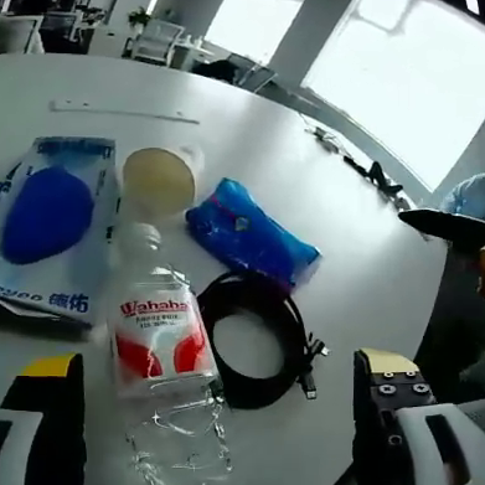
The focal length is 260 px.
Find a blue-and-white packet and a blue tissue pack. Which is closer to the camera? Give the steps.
Blue-and-white packet: at (42, 231), depth ≈ 17.8 cm
Blue tissue pack: at (251, 233), depth ≈ 27.1 cm
Comparison: 17.8 < 27.1
Answer: blue-and-white packet
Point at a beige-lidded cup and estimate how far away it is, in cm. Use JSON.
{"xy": [158, 177], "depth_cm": 24.1}
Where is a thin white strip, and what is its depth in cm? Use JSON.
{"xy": [123, 111], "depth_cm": 41.4}
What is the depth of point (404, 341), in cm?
29.1
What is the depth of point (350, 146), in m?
1.34
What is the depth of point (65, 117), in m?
0.33
